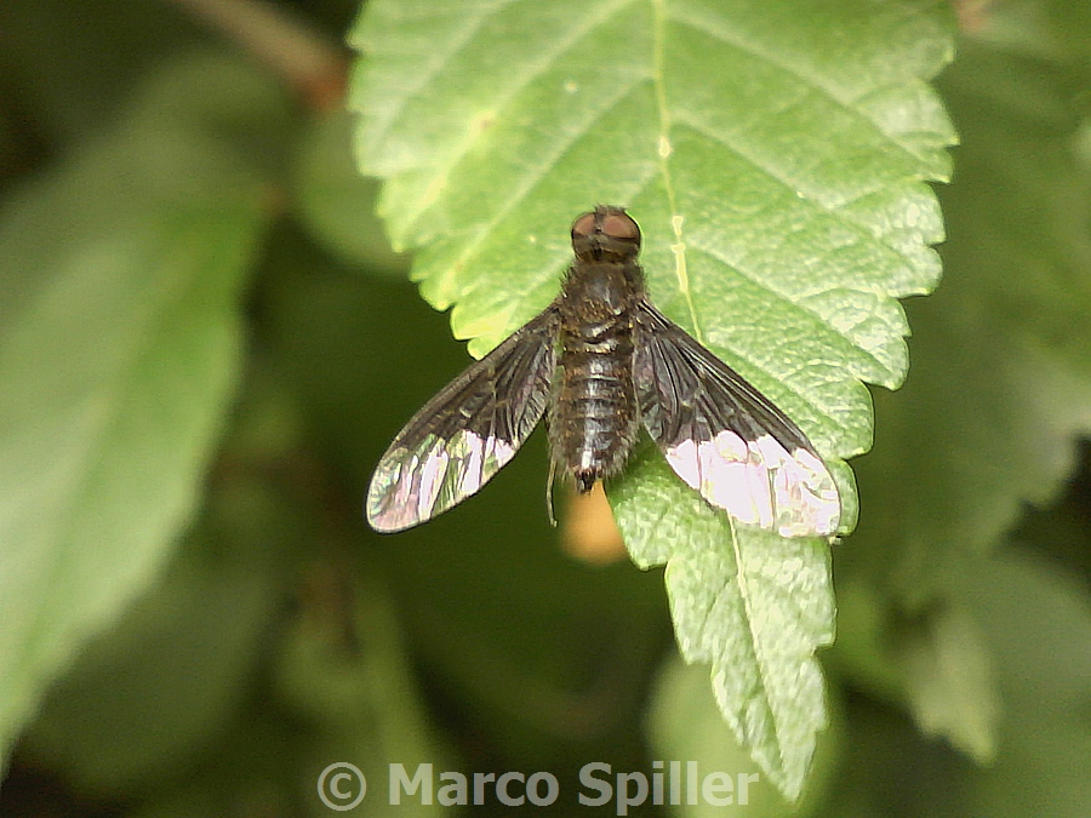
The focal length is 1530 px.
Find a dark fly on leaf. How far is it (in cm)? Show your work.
Pixel: (607, 406)
Endpoints: (433, 399), (804, 435)
Size in the image = sqrt((804 - 433)^2 + (435 - 399)^2) = 373 px
True size: about 1.3 cm
Depth = focal length * true size / size in the image = 1530 * 1.3 / 373 = 5.3 cm
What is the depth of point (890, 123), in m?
0.050
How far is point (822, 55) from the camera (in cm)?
5.2
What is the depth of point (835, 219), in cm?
4.9
